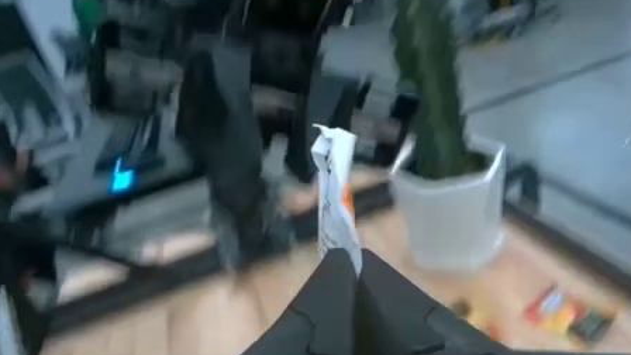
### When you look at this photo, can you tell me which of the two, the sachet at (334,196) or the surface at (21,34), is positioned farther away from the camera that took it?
The surface at (21,34).

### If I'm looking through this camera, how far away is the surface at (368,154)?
0.296m.

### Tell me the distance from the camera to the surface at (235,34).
0.263m.

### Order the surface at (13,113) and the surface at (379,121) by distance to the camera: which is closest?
The surface at (379,121).

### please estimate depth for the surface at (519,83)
3.423m.

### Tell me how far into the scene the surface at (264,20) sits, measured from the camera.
0.259m.

